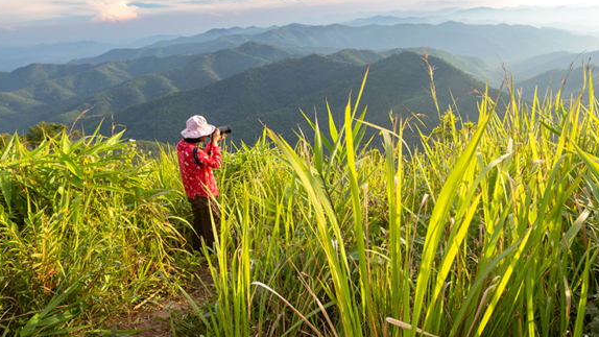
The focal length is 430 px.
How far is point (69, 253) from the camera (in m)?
3.378
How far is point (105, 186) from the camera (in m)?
3.941
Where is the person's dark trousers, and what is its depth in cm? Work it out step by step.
Location: (204, 221)
Edge pixels: (200, 248), (205, 197)
Size in the image = √((205 - 200)² + (248 - 197)²) = 51 px
True size ≈ 59.6 cm
Depth = focal length × true size / size in the image = 430 × 59.6 / 51 = 502.5 cm
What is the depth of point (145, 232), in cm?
410.2
